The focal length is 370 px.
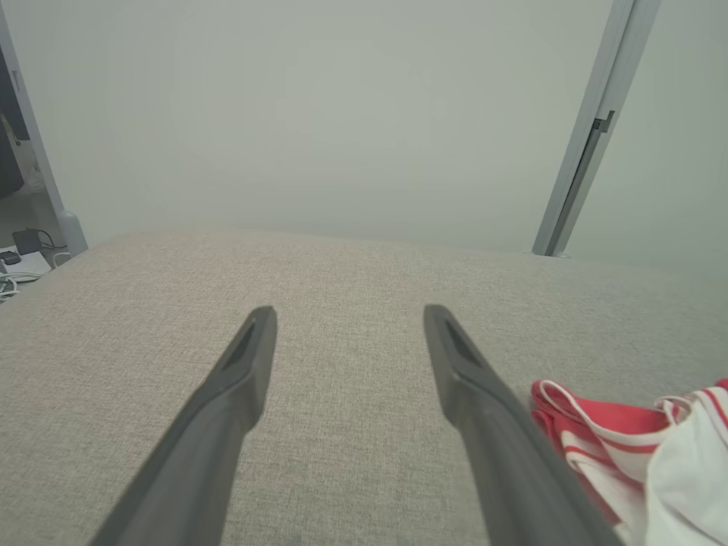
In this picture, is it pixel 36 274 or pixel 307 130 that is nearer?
pixel 307 130

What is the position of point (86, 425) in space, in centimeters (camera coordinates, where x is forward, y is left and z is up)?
(19.6, 15.5, -8.5)

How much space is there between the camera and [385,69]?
604mm

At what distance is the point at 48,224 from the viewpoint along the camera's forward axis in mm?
1166

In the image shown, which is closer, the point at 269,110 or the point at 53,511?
the point at 53,511

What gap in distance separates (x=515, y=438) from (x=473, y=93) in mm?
655

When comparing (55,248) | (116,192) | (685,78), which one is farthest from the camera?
(55,248)

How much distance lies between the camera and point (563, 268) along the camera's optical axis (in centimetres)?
39.7

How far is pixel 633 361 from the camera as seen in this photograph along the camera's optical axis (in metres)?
0.262

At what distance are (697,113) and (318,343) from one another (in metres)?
0.754

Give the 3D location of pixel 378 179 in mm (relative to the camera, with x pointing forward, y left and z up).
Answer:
(687, -27, 171)

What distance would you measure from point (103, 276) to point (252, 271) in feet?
0.457

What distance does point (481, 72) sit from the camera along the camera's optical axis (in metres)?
0.599

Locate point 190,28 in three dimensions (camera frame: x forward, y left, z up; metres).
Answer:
(0.587, 0.275, 0.389)

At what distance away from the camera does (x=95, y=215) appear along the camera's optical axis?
29.78 inches

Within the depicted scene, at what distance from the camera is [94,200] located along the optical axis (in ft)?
2.422

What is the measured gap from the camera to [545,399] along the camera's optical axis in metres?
0.205

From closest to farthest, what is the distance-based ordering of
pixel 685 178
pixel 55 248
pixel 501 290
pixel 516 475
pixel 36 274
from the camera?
1. pixel 516 475
2. pixel 501 290
3. pixel 685 178
4. pixel 36 274
5. pixel 55 248

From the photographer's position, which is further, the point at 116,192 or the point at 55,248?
the point at 55,248

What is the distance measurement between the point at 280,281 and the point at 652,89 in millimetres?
678

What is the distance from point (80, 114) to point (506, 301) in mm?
782

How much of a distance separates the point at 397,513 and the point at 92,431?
17.0cm

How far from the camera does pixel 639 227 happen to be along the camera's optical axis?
0.704 m
